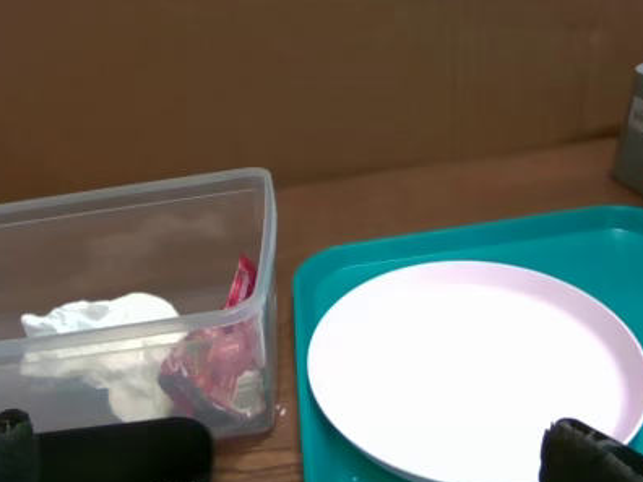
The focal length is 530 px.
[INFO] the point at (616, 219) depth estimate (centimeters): 44
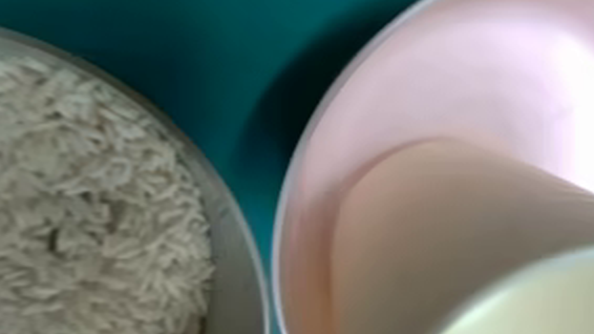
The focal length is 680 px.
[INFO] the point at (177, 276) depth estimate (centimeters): 17
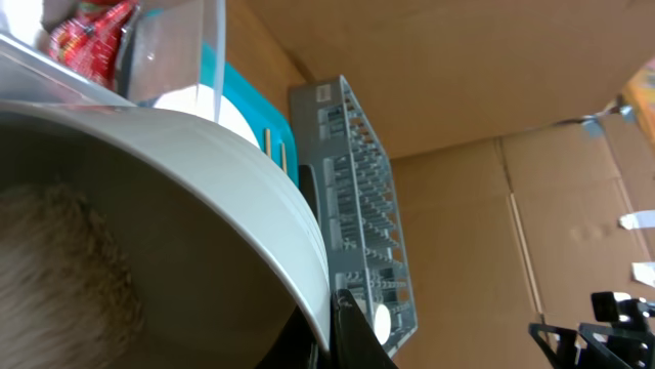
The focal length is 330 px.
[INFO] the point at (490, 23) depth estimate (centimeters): 62
